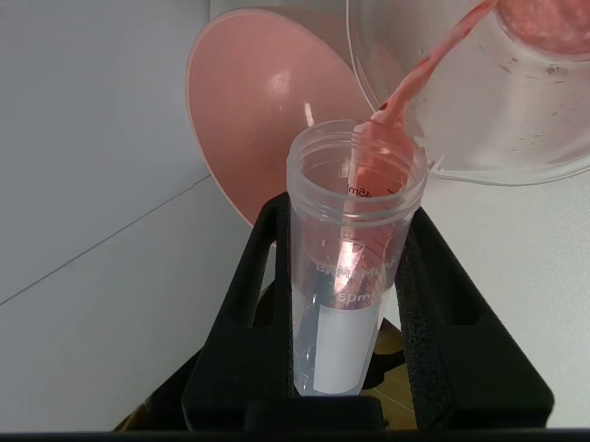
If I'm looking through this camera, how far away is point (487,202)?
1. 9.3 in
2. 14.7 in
1
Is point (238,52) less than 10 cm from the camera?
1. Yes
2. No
2
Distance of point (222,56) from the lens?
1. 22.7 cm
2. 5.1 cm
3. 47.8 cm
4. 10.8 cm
1
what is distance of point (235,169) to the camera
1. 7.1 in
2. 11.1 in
2
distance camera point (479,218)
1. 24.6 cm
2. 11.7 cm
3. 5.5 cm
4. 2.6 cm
1
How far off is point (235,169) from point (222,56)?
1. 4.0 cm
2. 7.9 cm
2
